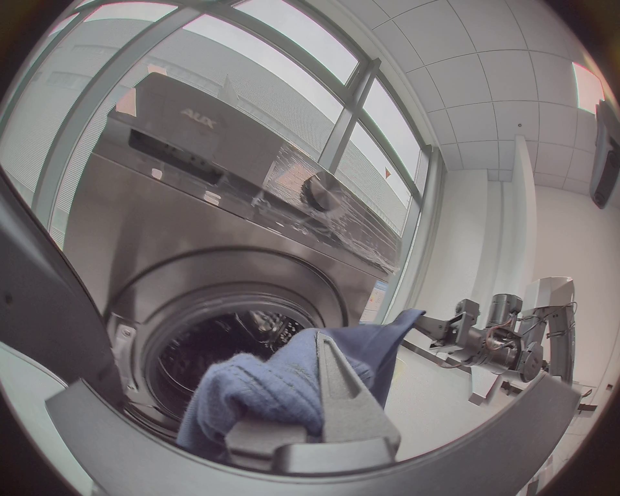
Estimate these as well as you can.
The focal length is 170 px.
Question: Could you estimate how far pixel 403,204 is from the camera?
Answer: 187.4cm

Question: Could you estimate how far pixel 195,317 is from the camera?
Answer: 17.3cm

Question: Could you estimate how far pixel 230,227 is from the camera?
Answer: 17.9cm

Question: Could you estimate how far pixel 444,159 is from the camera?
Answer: 193.5cm

